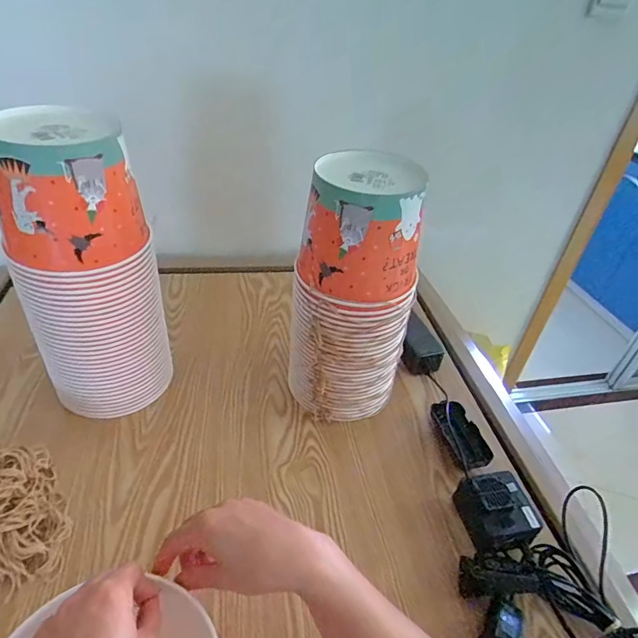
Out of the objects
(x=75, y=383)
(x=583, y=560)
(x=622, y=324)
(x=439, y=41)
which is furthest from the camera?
(x=622, y=324)

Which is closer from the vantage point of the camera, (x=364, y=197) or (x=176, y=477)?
(x=364, y=197)

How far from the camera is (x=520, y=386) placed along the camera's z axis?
72.99 inches

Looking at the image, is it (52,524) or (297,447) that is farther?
(297,447)

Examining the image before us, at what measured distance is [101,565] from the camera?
47.0 centimetres

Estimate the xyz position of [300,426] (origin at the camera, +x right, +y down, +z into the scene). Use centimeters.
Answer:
(-2.7, 15.8, 64.3)

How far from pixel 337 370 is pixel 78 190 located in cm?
36.4

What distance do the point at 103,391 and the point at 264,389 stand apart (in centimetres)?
23.1

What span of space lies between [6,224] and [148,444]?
0.32 meters

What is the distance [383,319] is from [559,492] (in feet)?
1.13

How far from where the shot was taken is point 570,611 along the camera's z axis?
18.18 inches

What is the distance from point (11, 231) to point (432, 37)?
1.35 m

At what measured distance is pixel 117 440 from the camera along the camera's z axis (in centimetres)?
59.8

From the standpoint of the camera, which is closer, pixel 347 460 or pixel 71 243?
pixel 71 243

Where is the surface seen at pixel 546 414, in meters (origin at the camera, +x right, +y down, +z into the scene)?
(1.013, 0.426, 1.952)

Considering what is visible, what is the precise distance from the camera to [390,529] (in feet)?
1.76

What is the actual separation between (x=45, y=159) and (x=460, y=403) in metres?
0.62

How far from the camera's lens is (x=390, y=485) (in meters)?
0.58

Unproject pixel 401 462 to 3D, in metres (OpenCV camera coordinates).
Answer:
(0.116, 0.200, 0.611)

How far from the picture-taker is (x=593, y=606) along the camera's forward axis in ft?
1.52

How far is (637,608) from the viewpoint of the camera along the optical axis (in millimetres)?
509

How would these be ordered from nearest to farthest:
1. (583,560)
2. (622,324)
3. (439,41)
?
(583,560)
(439,41)
(622,324)

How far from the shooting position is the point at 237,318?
0.83 m
